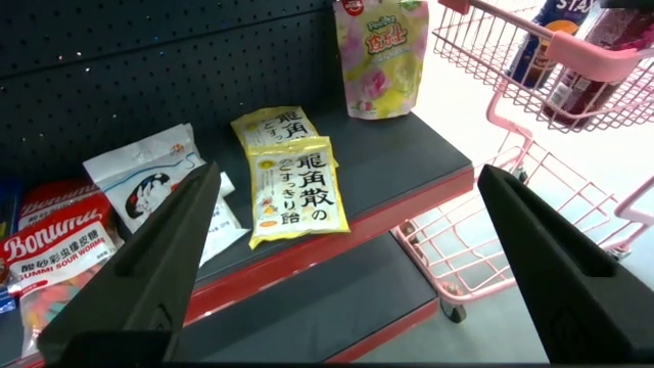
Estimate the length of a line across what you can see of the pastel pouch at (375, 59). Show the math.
Actual size: about 14.5 cm
Edges: (341, 59), (422, 59)
Apparent size = 422 - 341 = 81 px
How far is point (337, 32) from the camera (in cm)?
54.7
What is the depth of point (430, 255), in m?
0.997
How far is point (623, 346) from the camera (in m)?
0.065
